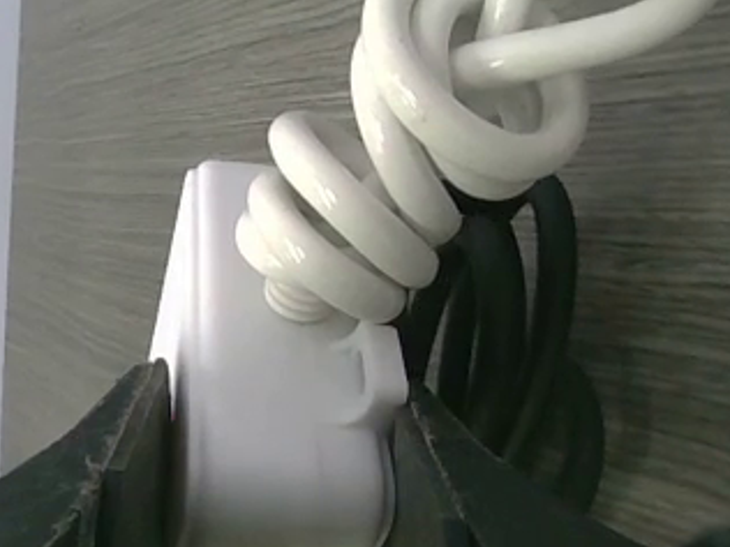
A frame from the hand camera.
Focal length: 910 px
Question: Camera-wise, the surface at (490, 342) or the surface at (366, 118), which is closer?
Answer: The surface at (366, 118)

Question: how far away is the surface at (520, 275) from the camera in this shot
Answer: 6.6 inches

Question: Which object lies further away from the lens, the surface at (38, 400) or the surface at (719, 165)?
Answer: The surface at (38, 400)

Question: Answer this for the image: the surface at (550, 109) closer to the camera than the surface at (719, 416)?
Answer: Yep

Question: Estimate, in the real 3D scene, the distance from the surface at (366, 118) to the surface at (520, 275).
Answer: 2.3 inches

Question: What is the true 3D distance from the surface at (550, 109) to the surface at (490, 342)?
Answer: 2.2 inches

